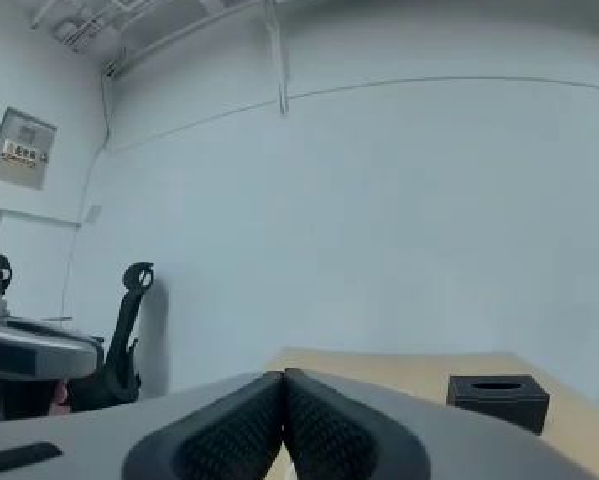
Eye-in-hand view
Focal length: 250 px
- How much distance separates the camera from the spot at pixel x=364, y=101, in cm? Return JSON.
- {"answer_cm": 123.1}
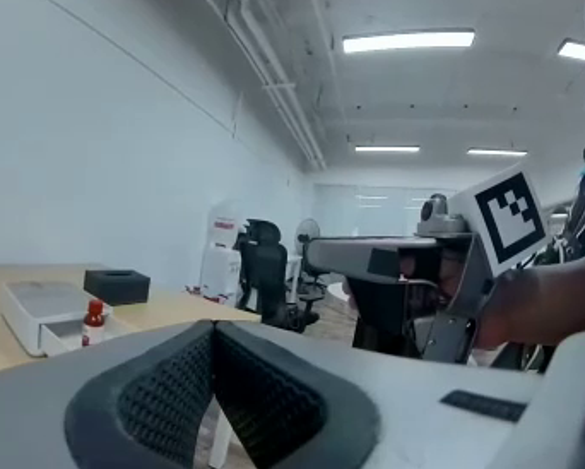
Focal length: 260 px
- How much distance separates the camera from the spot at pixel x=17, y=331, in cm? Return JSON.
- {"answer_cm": 33.2}
